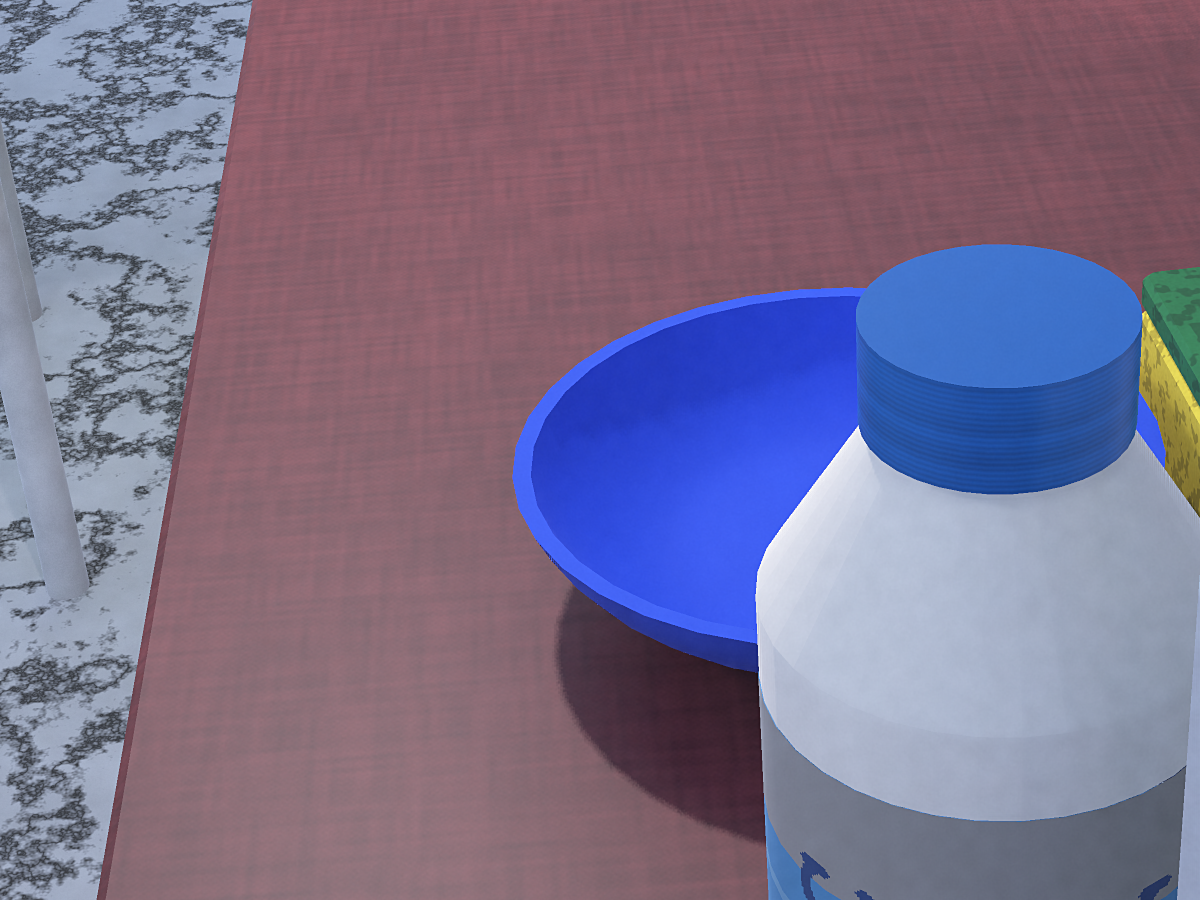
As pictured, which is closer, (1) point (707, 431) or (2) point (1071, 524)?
(2) point (1071, 524)

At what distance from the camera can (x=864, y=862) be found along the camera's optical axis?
0.288 meters

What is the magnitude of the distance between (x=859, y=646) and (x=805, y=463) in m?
0.179

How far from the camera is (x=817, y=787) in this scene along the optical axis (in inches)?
11.35

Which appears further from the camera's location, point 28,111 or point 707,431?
point 28,111

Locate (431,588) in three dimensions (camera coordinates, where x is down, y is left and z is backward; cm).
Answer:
(2.3, 2.9, -43.8)

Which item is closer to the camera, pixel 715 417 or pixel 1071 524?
pixel 1071 524

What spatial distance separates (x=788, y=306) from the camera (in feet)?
1.521

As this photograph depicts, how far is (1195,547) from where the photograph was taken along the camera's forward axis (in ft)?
0.928

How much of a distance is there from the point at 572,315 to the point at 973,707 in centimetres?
25.0

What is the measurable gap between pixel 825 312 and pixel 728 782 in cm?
10.6

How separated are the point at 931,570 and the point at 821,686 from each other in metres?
0.018

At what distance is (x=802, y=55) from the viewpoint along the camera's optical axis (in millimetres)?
605

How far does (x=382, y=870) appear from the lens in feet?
1.248

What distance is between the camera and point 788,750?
0.957 ft

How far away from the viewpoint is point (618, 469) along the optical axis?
1.462 ft

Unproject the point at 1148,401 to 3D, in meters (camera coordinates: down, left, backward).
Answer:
(-0.008, -0.095, -0.448)

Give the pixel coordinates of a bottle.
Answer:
(983, 605)
